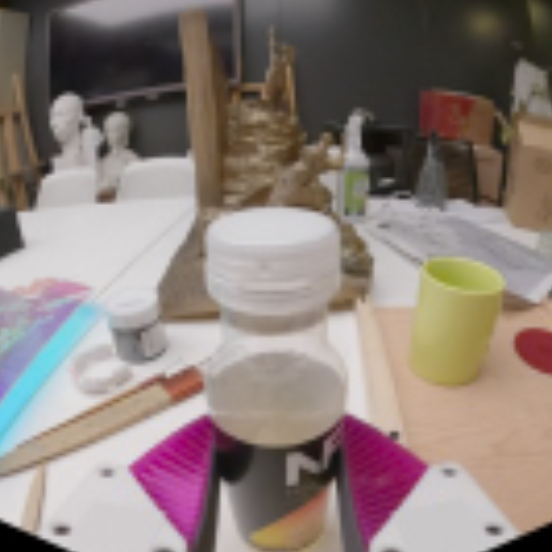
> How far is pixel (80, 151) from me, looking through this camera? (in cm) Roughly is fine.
203 centimeters
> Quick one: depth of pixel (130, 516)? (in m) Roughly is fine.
0.07 meters
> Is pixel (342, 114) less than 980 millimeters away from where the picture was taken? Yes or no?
no
